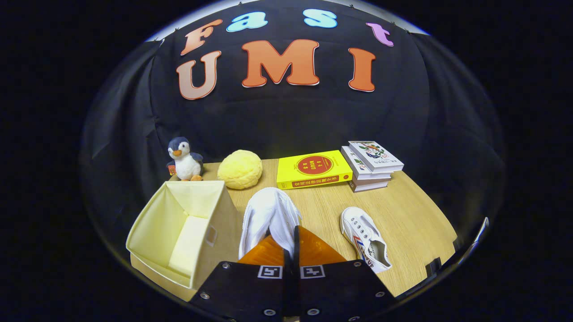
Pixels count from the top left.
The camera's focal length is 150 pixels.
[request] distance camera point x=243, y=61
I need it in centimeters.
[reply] 47.5 centimeters
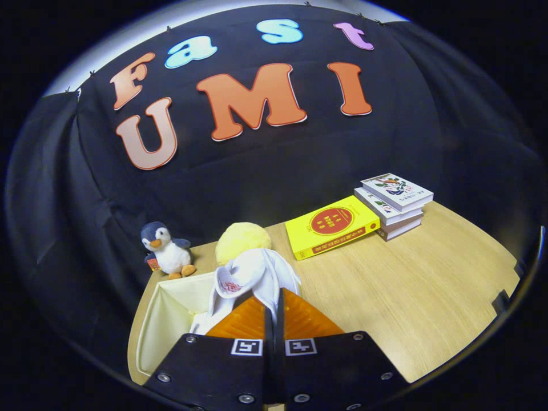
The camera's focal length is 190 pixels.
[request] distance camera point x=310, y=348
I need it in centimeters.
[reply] 5.7 centimeters
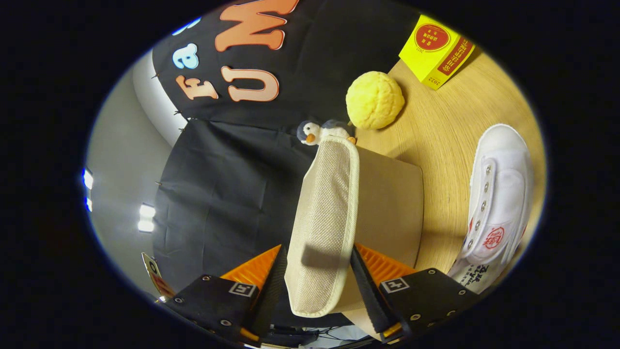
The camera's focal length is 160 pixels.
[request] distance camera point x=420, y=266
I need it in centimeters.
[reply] 15.5 centimeters
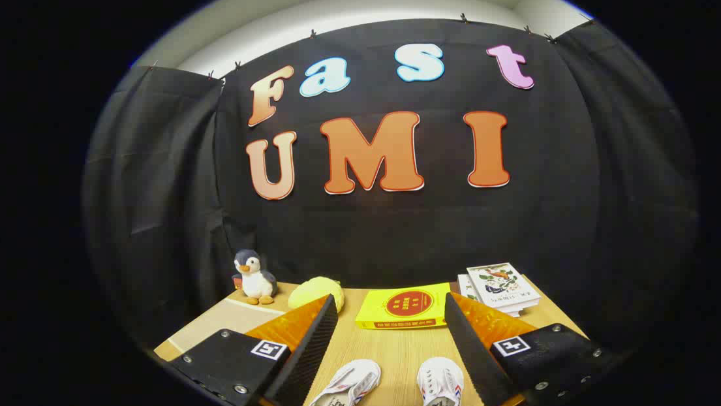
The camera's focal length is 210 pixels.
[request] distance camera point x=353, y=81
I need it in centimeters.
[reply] 70.3 centimeters
